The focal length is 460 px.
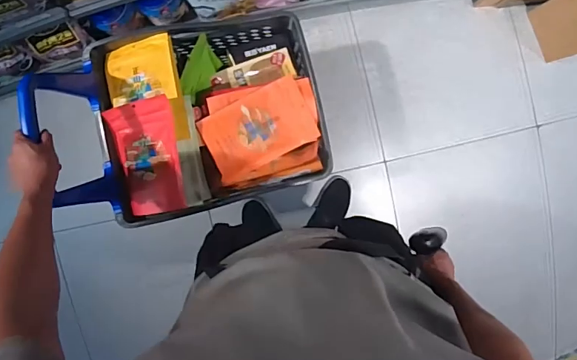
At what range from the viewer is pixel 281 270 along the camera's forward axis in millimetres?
437

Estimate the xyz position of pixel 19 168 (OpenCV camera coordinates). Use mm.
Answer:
(-392, -14, 580)

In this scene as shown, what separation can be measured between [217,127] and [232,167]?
0.286 ft

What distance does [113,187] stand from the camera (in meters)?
0.816

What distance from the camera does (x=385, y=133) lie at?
143.3cm

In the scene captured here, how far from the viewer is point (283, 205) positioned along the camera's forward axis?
144.3cm

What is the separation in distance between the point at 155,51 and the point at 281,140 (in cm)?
31.5

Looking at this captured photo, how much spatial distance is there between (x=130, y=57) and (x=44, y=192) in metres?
0.403

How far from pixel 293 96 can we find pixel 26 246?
24.32 inches

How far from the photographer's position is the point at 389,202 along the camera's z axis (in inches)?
57.56

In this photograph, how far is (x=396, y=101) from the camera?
4.651 feet

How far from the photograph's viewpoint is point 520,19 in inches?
53.84

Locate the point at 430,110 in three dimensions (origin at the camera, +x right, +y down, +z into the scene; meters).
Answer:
(0.462, -0.223, 1.419)

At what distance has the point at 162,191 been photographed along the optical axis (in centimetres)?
83.7

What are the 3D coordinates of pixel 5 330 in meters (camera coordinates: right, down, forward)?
(-0.267, 0.147, 0.356)

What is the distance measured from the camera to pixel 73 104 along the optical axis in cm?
83.0
